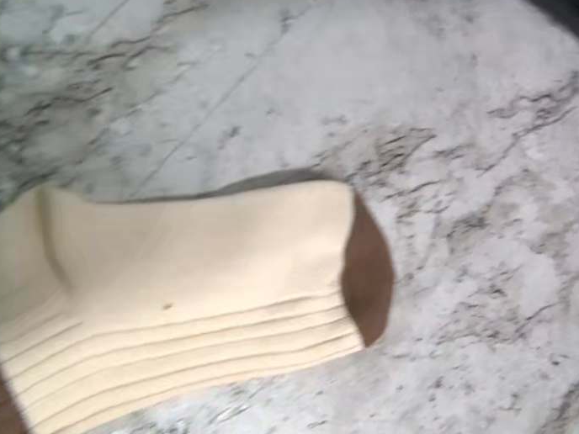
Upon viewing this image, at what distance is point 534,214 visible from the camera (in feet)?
1.054

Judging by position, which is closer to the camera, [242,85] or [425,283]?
[242,85]

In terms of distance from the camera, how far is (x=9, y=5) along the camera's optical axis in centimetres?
21.6

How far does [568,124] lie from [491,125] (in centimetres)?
6.1

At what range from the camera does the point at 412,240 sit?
28.3 cm

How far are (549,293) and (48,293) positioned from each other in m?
0.265

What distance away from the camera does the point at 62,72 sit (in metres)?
0.221

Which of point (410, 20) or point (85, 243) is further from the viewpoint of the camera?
point (410, 20)

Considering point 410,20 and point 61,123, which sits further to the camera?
point 410,20

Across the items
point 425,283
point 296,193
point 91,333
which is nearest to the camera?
point 91,333

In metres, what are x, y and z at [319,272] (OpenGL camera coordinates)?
(0.014, -0.025, -0.258)

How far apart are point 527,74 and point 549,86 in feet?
0.063

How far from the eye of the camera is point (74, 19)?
22.5 cm

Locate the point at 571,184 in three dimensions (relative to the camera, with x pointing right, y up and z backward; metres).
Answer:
(0.169, 0.016, -0.337)

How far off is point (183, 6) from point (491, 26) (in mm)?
172

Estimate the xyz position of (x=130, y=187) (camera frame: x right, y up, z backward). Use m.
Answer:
(-0.062, 0.010, -0.226)

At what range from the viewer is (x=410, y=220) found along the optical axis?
283 mm

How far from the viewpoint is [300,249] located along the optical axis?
0.836 ft

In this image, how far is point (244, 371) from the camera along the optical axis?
236 mm

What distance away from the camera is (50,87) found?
218mm

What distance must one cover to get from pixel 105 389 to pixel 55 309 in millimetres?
34

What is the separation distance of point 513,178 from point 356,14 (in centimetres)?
12.2

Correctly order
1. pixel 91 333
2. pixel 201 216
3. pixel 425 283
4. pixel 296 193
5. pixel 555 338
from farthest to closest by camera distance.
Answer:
pixel 555 338 > pixel 425 283 > pixel 296 193 > pixel 201 216 > pixel 91 333
